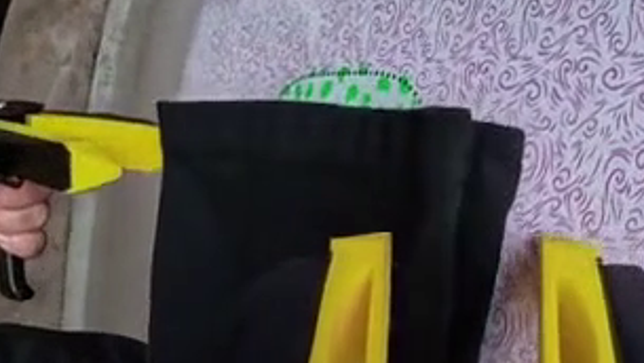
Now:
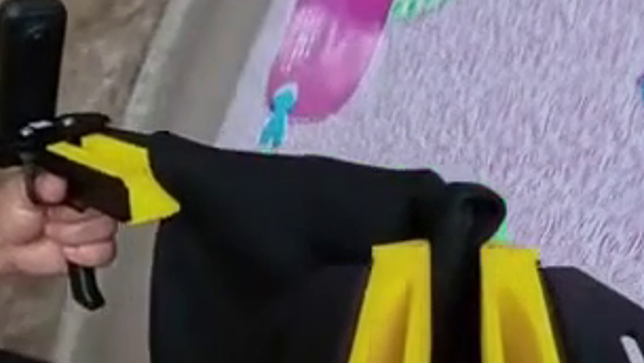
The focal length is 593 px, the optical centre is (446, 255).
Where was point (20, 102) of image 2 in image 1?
moved
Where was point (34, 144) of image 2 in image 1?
moved
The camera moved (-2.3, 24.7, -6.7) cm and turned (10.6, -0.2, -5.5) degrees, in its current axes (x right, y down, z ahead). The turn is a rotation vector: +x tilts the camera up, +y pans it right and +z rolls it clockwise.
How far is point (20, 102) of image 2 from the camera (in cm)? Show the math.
Same point in image 1: it moved, so can't triangulate
Depth ~ 29.8 cm
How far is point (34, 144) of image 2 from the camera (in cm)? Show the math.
Same point in image 1: it moved, so can't triangulate
Depth ~ 29.5 cm
